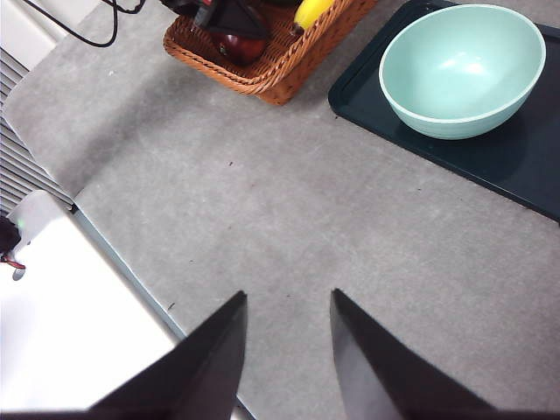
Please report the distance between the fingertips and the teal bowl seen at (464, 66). 327 millimetres.
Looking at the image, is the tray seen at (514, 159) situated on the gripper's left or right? Right.
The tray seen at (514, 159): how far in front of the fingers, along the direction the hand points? 204 millimetres.
